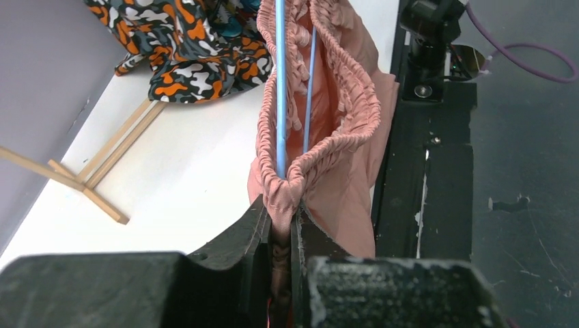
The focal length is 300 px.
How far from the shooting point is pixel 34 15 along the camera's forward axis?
619mm

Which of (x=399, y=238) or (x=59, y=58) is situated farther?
(x=59, y=58)

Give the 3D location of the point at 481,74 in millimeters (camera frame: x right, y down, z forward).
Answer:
(348, -172, 543)

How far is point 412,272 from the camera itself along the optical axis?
0.03 m

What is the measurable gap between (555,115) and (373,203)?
0.33 metres

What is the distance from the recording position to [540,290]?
37.9cm

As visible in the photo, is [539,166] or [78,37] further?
[78,37]

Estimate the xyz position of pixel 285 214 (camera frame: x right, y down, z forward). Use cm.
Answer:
(-0.3, 1.7, 10.9)

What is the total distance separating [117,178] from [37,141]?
228 millimetres

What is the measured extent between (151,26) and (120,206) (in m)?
0.35

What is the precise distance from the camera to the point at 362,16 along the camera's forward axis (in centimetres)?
67.6

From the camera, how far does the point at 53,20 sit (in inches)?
25.73

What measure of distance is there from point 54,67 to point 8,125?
0.16 m

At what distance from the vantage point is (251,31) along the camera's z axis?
0.63m

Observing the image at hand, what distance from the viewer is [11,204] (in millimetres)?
632

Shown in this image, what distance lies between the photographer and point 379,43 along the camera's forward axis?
2.062 ft

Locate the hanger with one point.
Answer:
(281, 89)

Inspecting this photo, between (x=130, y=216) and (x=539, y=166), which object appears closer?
(x=539, y=166)
